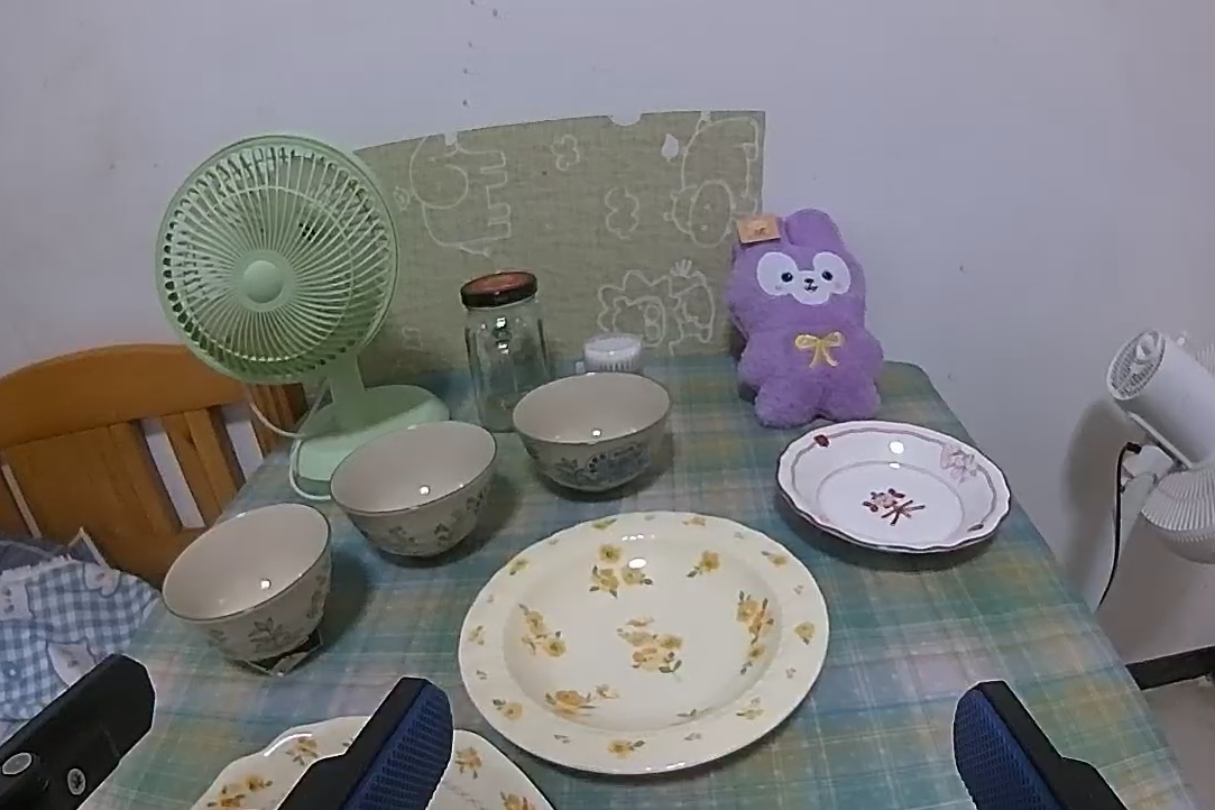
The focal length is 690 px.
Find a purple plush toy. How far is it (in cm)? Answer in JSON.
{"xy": [795, 294], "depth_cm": 61.4}
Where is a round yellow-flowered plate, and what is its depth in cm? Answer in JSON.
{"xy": [634, 643], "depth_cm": 40.3}
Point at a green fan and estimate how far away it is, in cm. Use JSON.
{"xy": [278, 248], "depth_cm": 42.6}
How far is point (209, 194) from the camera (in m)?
0.392
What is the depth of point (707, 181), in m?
0.652
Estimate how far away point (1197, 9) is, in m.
0.507
